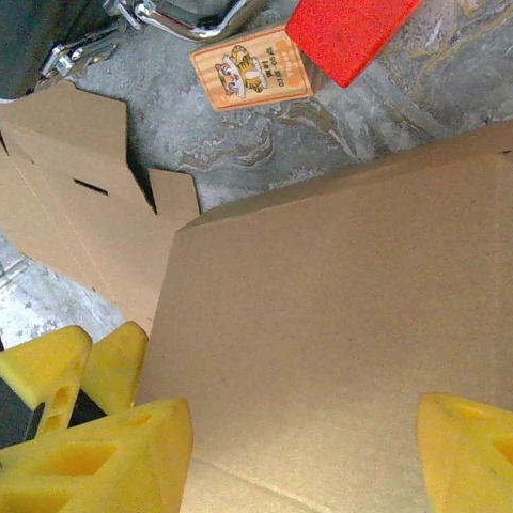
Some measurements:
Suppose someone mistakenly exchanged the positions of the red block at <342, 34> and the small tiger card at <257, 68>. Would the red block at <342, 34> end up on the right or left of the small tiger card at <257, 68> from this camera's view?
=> Left.
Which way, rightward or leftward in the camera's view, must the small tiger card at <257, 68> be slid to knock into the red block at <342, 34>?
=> Rightward.
